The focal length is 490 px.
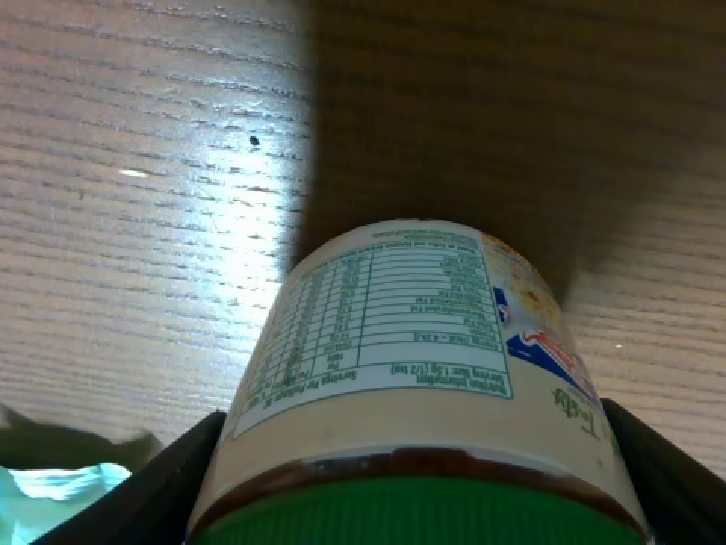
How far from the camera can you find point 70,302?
124mm

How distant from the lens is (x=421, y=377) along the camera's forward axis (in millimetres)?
65

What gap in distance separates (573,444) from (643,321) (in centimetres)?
6.6

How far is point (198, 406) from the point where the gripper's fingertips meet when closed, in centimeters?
7.0

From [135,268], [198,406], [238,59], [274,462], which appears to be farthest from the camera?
[198,406]

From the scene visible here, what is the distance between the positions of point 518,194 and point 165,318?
0.088 meters

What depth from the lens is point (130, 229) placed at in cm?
11.1

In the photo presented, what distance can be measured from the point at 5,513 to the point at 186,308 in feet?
0.275

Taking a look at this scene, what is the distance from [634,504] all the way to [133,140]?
106mm

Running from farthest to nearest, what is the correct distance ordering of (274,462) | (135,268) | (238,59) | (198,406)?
(198,406)
(135,268)
(238,59)
(274,462)

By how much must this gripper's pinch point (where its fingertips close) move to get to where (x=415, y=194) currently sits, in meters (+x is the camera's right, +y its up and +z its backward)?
(0.003, 0.050, -0.006)

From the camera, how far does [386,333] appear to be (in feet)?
0.236

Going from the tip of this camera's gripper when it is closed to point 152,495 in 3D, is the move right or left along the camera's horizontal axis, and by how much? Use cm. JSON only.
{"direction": "left", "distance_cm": 3.4}

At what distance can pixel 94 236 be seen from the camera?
0.113 meters

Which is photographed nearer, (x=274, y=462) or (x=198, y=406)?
(x=274, y=462)

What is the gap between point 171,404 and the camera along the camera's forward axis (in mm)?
142

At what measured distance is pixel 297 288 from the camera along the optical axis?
0.095 metres

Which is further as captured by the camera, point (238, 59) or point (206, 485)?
point (238, 59)

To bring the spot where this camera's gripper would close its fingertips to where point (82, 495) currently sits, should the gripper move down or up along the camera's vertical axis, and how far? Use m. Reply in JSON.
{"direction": "down", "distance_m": 0.030}

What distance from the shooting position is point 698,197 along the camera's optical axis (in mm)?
95

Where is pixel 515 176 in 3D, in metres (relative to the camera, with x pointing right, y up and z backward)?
(0.031, 0.019, -0.097)

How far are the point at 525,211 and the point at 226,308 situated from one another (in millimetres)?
73

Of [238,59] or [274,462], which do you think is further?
[238,59]

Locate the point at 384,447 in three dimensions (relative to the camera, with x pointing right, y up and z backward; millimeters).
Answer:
(3, -20, -58)

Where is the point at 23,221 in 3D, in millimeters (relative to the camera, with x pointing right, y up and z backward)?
(-74, 11, -113)

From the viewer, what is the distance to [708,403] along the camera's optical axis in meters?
0.125

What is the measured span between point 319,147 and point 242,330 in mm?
52
